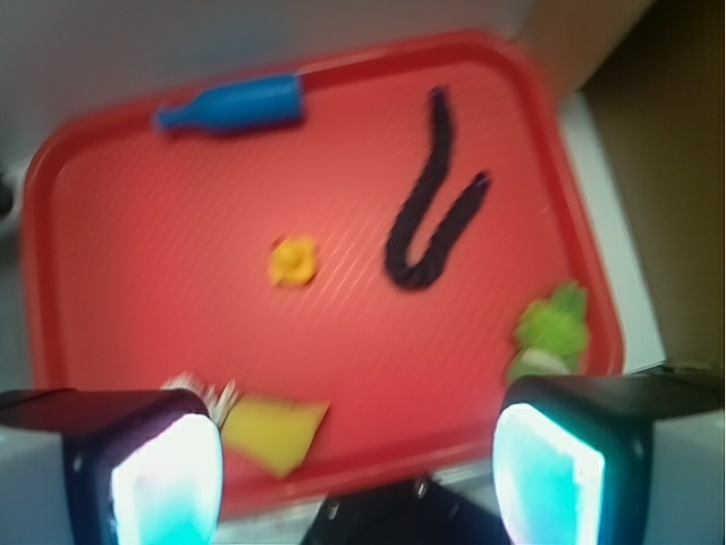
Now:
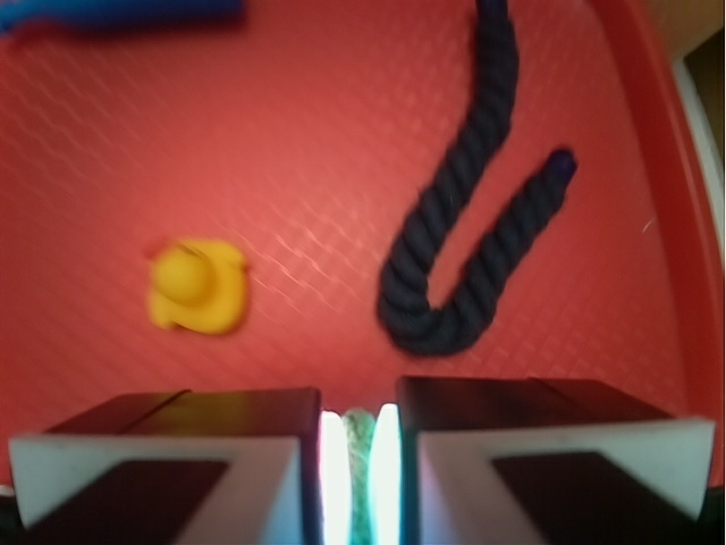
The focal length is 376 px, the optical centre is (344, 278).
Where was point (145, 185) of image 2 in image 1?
[260, 213]
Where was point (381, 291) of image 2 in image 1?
[385, 258]
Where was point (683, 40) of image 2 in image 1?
[561, 94]
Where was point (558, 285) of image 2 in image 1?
[486, 249]
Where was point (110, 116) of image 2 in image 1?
[238, 179]
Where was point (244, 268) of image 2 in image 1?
[314, 250]
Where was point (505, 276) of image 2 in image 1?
[450, 246]
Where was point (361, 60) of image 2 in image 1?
[367, 136]
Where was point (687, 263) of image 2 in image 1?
[569, 230]
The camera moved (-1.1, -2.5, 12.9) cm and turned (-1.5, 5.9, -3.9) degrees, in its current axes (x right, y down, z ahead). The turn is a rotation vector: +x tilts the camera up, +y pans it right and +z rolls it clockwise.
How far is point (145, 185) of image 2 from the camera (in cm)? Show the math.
Same point in image 1: (260, 213)
Lens distortion: small
Corrected for the turn = (260, 213) rotated by (1.5, -5.9, 3.9) degrees = (223, 194)
Disparity in x = 223 - 145 = 78 px
Pixels from centre = 223 - 344 = -121 px
Depth = (focal length * move right - pixels from centre * move ahead) / disparity = (376 * (-1.1) - (-121) * 12.9) / 78 = (-413.6 - (-1560.9)) / 78 = 1147.3 / 78 = 14.7 cm
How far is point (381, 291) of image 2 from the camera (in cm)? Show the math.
Same point in image 1: (385, 258)
Lens distortion: small
Corrected for the turn = (385, 258) rotated by (1.5, -5.9, 3.9) degrees = (348, 250)
Disparity in y = 250 - 291 = -41 px
Pixels from centre = 250 - 278 = -28 px
Depth = (focal length * move down - pixels from centre * move ahead) / disparity = (376 * (-2.5) - (-28) * 12.9) / (-41) = (-940 - (-361.2)) / (-41) = -578.8 / (-41) = 14.1 cm
